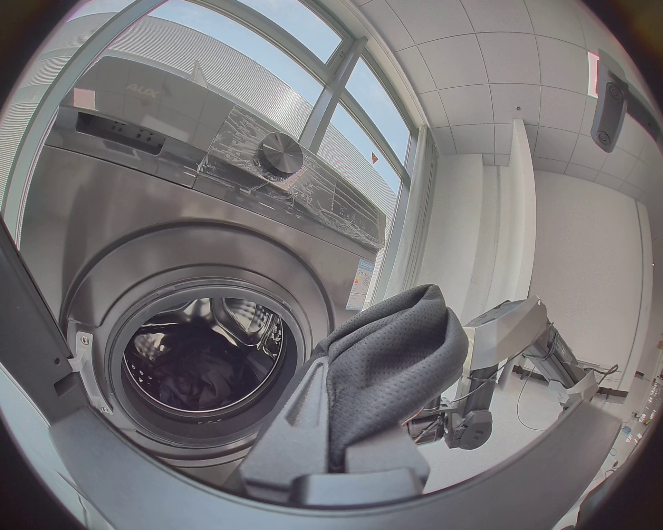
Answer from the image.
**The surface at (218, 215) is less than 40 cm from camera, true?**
Yes.

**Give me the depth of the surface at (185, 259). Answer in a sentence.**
It's about 16.3 cm away.

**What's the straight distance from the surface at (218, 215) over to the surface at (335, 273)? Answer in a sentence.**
I'd say 21.0 cm.

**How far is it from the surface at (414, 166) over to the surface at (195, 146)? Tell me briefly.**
About 242.9 cm apart.

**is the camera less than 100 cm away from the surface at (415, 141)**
No.

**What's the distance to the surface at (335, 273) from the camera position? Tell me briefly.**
Looks like 32.0 cm.

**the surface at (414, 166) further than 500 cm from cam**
No.

